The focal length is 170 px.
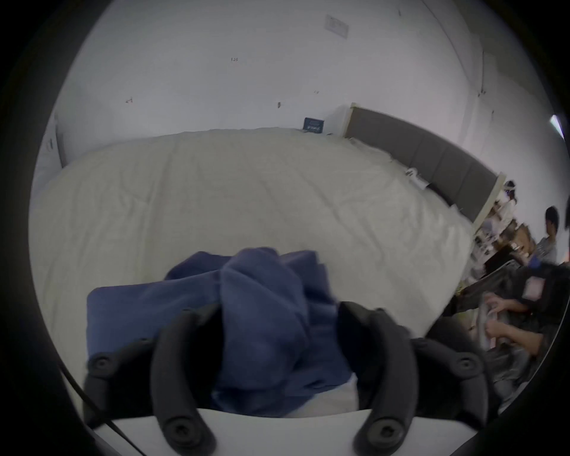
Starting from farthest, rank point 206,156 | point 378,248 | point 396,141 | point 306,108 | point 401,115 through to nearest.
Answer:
point 401,115 > point 306,108 > point 396,141 > point 206,156 > point 378,248

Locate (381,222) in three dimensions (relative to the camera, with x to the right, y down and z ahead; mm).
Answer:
(212, -14, 333)

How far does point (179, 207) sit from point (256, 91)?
1.023m

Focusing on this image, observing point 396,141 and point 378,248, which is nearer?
point 378,248

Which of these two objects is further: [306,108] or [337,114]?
[337,114]

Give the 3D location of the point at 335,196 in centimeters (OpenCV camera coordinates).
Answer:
(11.3, -7.4, 37.0)

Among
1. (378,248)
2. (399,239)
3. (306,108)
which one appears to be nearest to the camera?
(378,248)

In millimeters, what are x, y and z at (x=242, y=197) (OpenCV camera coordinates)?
(-77, -56, 293)

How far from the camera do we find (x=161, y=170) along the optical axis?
0.323m

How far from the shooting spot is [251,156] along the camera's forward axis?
0.466 meters

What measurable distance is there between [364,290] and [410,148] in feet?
3.225

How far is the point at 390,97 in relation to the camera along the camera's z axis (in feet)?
3.711

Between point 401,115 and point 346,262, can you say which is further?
point 401,115

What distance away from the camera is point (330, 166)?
0.518m

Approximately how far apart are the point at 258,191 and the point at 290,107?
1029 mm

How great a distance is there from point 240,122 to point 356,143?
0.775 metres

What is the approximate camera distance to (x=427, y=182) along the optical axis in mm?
641

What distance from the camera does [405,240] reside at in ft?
0.978

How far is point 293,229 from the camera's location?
25.7cm

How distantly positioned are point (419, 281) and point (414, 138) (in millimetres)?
922

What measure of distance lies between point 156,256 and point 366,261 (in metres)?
0.292

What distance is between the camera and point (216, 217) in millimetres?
243

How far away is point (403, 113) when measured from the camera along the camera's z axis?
1.306 m
